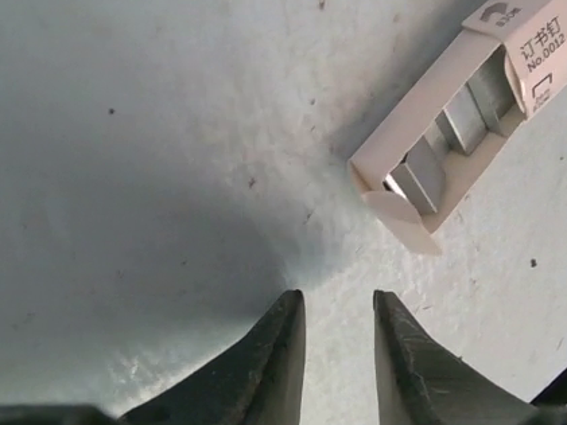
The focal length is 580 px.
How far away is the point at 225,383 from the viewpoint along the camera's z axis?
86mm

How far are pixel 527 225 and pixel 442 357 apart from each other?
0.414 ft

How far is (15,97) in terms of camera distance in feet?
0.324

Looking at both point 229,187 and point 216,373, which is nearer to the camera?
point 216,373

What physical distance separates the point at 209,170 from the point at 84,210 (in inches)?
1.02

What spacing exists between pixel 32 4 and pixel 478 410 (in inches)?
3.50

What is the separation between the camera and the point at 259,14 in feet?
0.379

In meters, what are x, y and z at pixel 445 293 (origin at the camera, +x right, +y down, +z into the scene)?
(0.055, 0.028, 0.190)

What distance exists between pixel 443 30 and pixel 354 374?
10.5 cm

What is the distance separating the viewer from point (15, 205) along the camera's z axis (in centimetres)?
10.5

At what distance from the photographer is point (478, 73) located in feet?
0.468

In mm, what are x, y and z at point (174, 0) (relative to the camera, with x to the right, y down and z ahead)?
(-19, -38, 106)

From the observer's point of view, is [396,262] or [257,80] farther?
[396,262]

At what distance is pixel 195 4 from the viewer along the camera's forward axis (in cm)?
10.8

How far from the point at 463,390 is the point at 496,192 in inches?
4.67

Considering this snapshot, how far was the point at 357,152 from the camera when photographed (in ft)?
0.463

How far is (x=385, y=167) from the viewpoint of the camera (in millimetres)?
135

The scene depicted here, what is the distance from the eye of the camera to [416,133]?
13.5 cm

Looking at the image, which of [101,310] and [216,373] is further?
[101,310]

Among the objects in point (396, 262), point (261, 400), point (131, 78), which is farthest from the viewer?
point (396, 262)

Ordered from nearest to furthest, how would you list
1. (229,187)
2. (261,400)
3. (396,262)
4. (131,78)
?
1. (261,400)
2. (131,78)
3. (229,187)
4. (396,262)

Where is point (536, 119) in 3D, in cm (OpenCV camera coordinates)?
(8.2, -3.0, 18.1)
